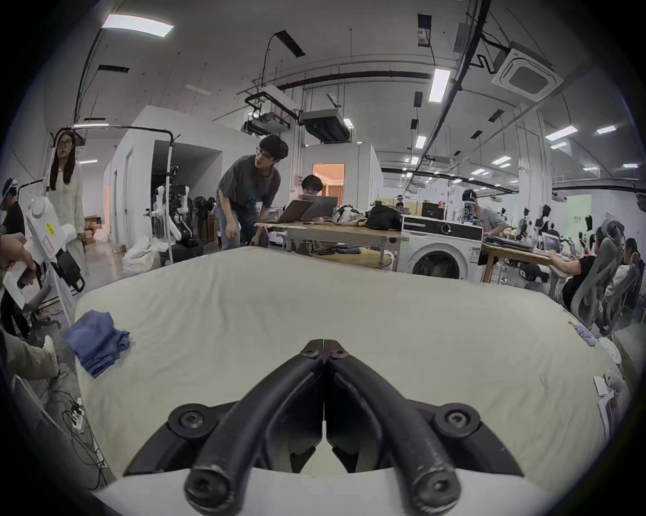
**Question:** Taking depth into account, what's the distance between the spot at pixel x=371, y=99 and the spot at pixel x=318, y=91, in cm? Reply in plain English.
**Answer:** The real-world distance between the spot at pixel x=371, y=99 and the spot at pixel x=318, y=91 is approximately 196.0 cm.

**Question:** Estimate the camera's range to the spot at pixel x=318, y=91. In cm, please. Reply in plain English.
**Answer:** The estimated depth of the spot at pixel x=318, y=91 from the camera is 476.7 cm.

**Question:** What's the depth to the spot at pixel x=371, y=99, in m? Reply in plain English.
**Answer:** Along the camera's viewing axis, the spot at pixel x=371, y=99 is 5.164 m out.

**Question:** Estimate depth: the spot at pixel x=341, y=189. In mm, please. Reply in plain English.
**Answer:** Along the camera's viewing axis, the spot at pixel x=341, y=189 is 6423 mm out.

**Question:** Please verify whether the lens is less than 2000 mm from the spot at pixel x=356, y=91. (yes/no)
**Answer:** no

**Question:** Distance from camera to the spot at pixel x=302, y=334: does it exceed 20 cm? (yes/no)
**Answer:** yes

